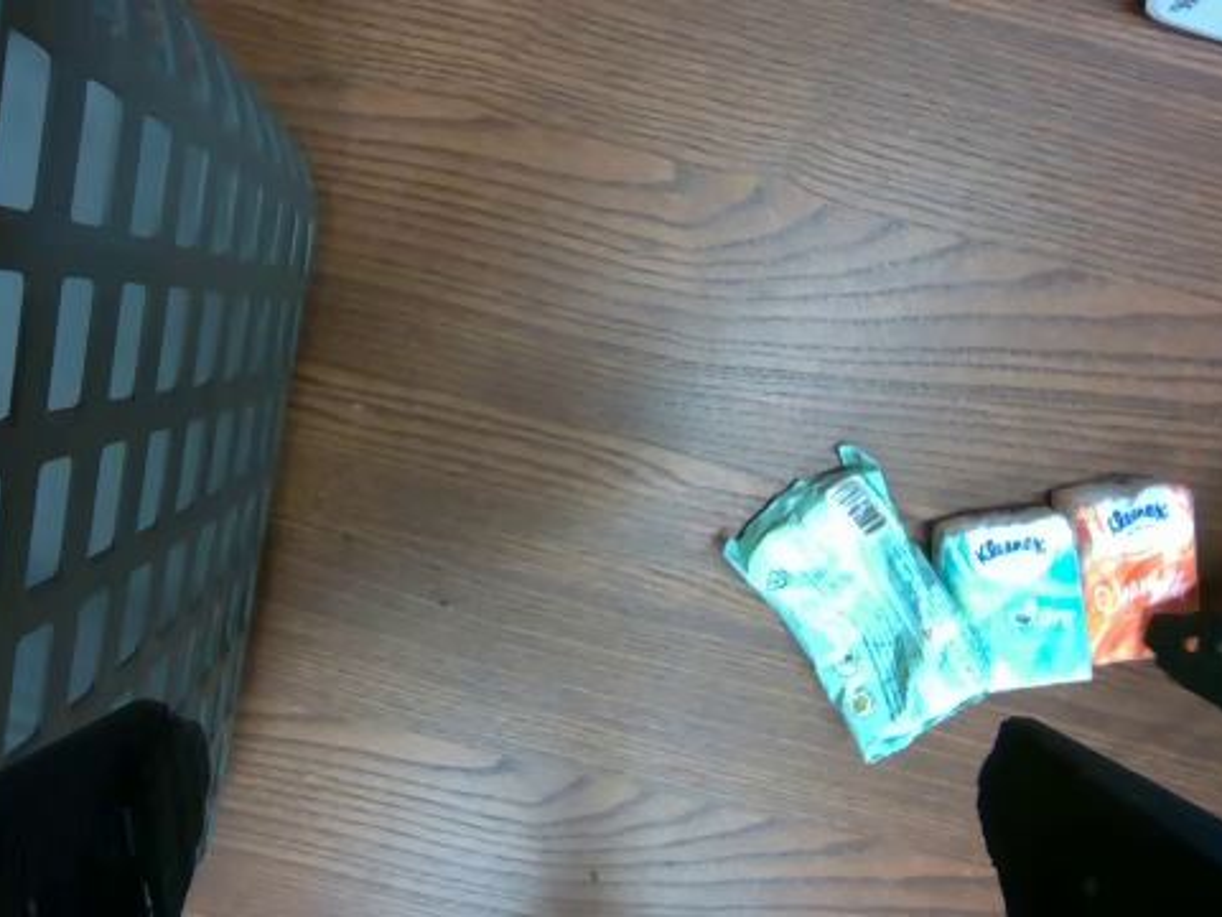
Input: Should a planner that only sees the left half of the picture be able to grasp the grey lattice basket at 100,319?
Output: yes
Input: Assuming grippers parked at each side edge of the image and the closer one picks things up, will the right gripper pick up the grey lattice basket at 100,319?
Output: no
